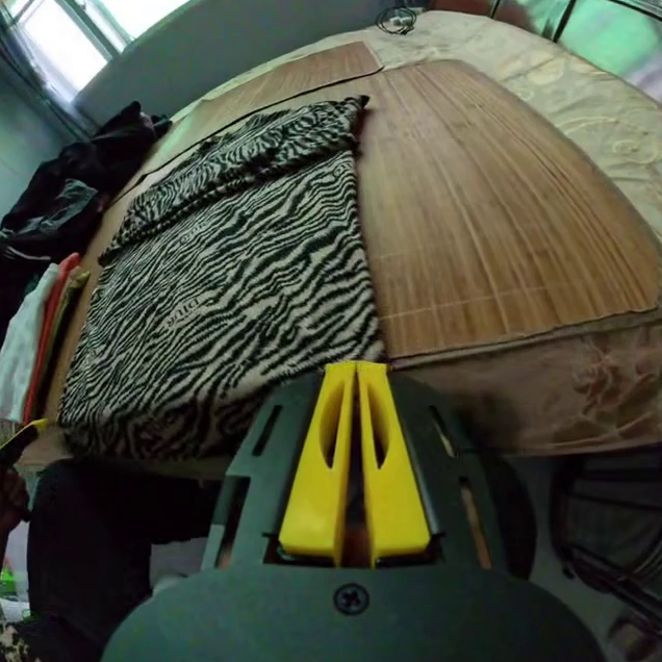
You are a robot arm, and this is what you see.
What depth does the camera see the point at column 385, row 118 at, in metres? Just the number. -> 0.407
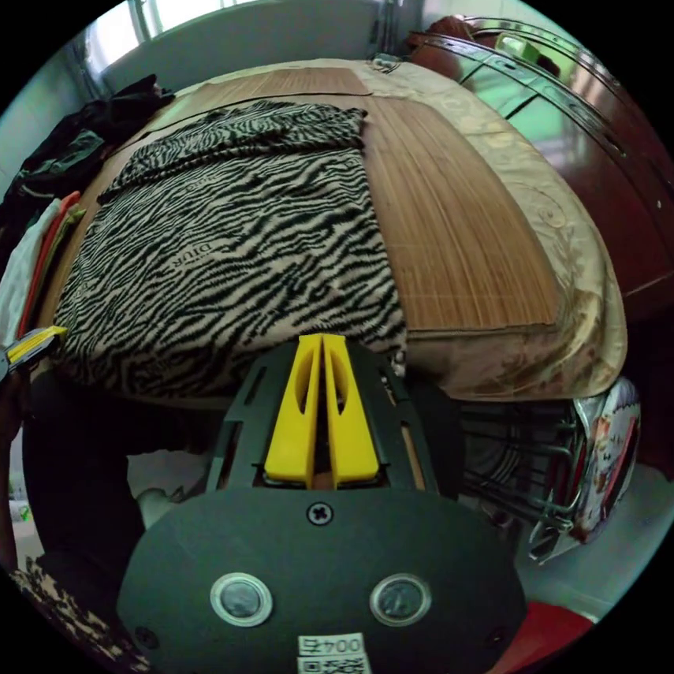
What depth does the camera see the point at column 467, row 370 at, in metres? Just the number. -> 0.232
